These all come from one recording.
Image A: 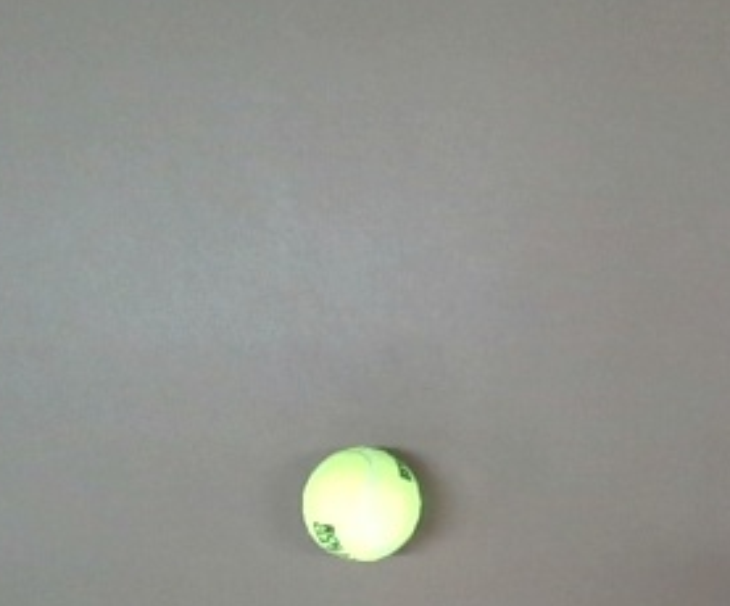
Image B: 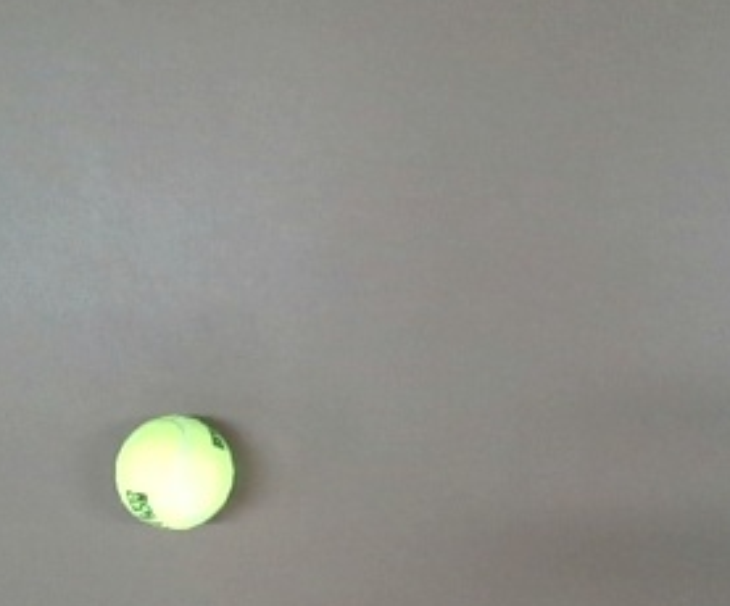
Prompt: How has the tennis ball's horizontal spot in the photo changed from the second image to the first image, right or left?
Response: right

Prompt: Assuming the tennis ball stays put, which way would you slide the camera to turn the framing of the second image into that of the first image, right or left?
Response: left

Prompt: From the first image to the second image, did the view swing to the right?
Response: yes

